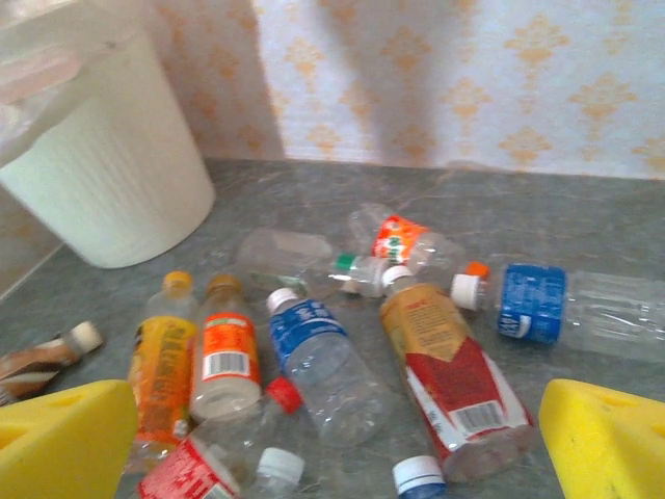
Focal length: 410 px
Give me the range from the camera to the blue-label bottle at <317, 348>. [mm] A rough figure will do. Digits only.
330
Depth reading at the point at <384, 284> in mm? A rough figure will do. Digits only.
391
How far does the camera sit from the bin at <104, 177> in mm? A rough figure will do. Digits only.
445
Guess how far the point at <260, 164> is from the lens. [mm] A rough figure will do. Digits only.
688
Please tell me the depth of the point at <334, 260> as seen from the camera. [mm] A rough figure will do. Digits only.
420
